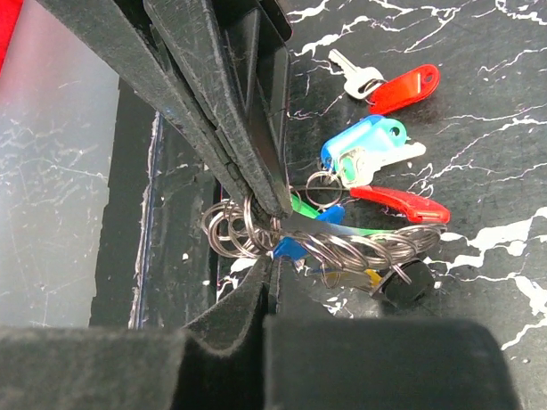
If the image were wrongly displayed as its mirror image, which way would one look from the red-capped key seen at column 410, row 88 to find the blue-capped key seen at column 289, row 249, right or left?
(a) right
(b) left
a
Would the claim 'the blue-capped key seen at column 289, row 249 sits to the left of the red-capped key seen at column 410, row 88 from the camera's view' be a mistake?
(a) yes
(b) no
b
